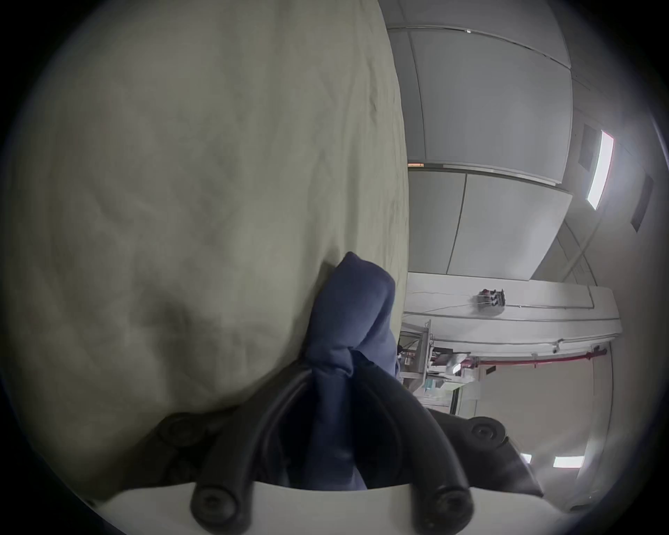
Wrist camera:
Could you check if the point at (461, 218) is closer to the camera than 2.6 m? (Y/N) Y
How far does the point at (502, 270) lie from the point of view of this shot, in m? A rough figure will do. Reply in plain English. The camera is 1.6 m from the point at (502, 270).
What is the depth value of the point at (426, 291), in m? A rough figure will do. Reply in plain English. It's 2.6 m away.
